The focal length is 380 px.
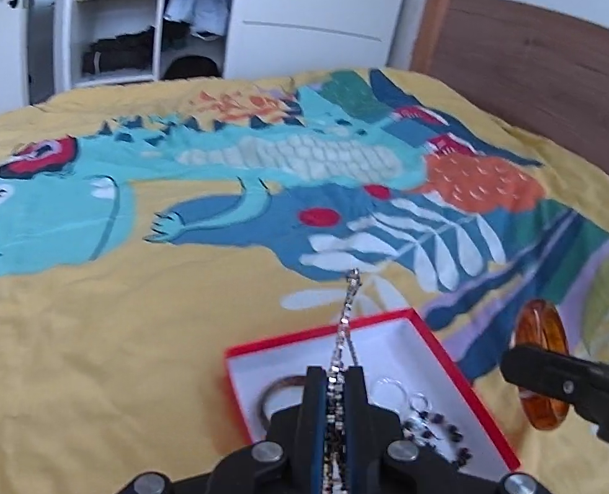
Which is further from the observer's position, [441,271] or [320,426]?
[441,271]

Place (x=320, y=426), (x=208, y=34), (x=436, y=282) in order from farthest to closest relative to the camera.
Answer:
(x=208, y=34) > (x=436, y=282) > (x=320, y=426)

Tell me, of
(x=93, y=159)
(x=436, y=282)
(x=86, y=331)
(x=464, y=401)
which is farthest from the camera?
(x=93, y=159)

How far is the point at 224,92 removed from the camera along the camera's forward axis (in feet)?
3.462

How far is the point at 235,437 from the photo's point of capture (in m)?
0.290

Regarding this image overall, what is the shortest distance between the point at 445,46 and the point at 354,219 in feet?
3.571

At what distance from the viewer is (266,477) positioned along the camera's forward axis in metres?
0.066

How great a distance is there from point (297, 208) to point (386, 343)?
0.266m

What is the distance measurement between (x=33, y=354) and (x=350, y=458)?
38.4 centimetres

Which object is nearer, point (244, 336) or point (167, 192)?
point (244, 336)

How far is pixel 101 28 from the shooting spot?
1399mm

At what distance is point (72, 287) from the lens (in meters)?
0.392

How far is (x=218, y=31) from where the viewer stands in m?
1.332

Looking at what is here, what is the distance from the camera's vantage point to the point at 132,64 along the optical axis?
137.6 cm

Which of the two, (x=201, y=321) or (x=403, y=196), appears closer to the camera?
(x=201, y=321)

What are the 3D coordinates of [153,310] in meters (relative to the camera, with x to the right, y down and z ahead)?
(-0.165, 0.066, 0.389)

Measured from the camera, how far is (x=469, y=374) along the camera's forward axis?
1.205 ft

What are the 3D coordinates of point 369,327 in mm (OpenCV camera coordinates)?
(67, 83, 383)

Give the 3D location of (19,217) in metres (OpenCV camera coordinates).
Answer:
(-0.458, -0.058, 0.485)

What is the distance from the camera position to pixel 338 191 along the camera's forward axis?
2.068ft

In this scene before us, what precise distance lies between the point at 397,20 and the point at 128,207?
1576 millimetres

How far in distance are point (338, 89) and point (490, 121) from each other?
44.8cm

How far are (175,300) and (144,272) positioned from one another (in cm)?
6.2
